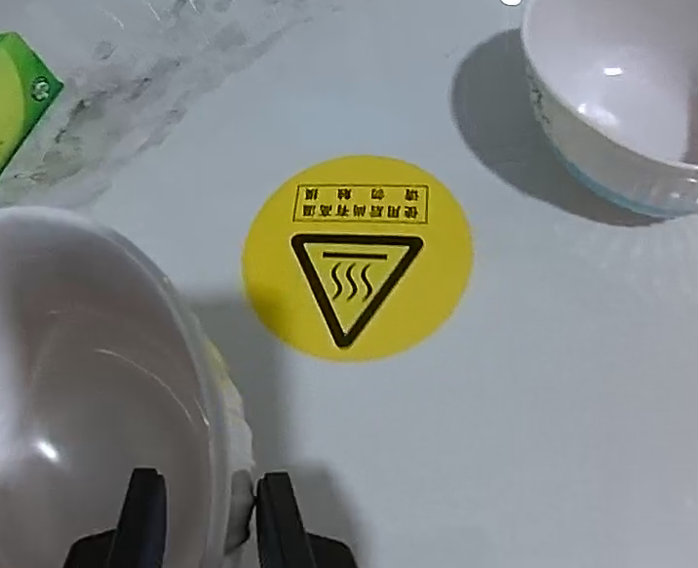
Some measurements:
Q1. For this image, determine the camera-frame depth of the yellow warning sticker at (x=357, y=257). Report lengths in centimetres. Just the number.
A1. 24.7

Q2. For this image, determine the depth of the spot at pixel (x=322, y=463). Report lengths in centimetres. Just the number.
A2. 21.2

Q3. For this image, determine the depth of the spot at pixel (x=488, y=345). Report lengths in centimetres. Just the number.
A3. 22.3

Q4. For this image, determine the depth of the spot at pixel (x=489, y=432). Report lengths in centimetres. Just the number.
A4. 20.9

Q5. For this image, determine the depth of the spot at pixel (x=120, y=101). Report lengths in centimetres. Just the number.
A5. 31.7

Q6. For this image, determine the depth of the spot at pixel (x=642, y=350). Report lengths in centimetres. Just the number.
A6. 21.2

